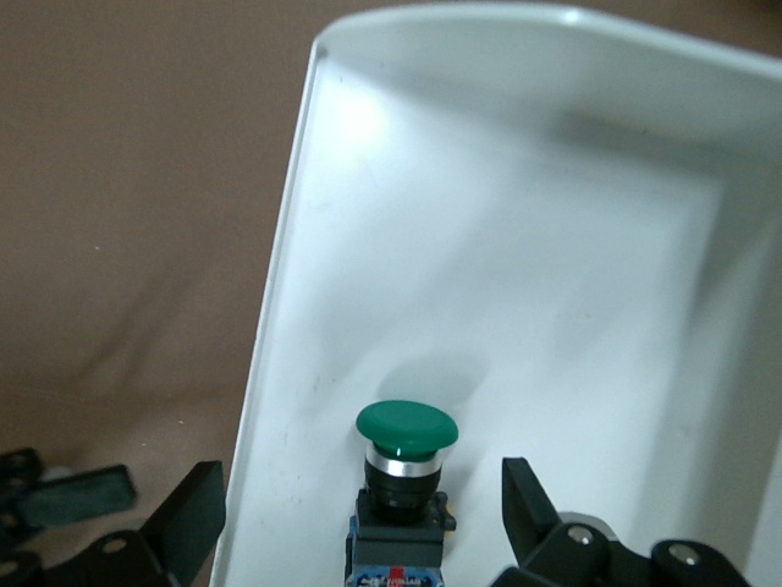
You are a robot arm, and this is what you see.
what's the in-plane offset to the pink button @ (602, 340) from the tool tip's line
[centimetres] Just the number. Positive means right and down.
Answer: Pink button not visible.
